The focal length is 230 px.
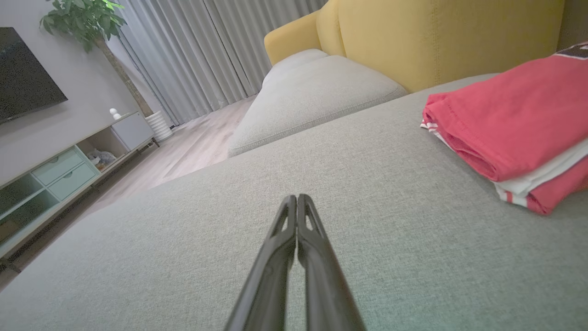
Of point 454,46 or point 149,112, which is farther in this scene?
point 149,112

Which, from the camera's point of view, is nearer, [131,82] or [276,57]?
[276,57]

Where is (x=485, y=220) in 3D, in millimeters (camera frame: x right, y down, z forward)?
(143, 28, 165)

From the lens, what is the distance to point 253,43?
3.198 meters

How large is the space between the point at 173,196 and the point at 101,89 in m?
3.280

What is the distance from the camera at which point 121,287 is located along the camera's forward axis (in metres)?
0.249

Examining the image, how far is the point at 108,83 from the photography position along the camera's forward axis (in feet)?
9.013

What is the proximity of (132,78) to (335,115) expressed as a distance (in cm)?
384.1

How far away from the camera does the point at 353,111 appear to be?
58.8cm

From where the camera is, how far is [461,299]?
0.445 feet

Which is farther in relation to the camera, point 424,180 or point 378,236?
point 424,180

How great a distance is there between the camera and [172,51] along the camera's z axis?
3.239 meters

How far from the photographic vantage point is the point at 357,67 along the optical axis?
83.9 cm

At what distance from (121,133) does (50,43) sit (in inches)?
45.18

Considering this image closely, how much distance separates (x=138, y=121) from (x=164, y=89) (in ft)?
3.869

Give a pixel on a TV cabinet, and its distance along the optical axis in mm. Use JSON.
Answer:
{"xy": [55, 179], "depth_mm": 1672}

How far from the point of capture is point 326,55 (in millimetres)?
1657

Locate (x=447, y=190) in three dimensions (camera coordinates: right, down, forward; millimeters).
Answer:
(134, 6, 197)
